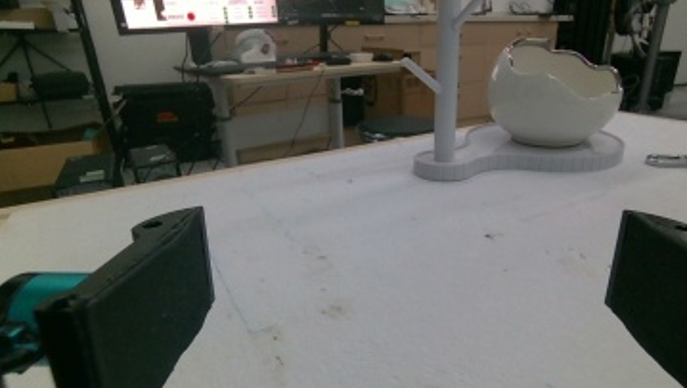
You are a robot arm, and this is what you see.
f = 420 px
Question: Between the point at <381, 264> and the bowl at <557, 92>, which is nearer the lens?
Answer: The point at <381, 264>

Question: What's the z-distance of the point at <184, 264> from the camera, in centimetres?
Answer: 8.3 centimetres

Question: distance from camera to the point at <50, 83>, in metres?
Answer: 2.437 metres

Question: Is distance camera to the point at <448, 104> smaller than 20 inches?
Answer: Yes

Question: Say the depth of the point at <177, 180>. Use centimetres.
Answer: 42.3 centimetres

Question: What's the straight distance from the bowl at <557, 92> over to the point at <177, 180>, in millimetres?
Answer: 380 millimetres

